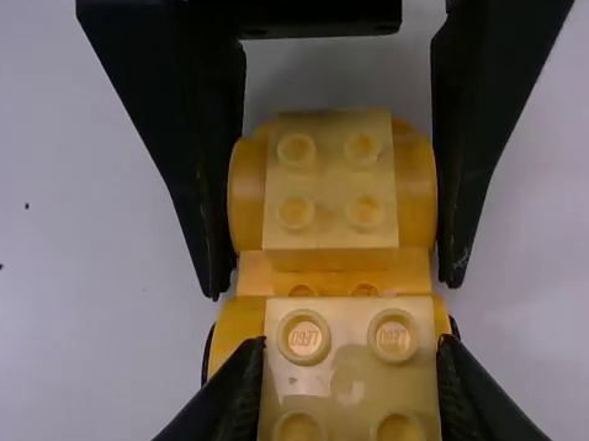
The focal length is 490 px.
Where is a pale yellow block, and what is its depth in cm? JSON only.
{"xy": [349, 409], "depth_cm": 8.4}
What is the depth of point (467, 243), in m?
0.12
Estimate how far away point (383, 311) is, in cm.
9.0
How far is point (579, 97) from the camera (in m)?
0.17
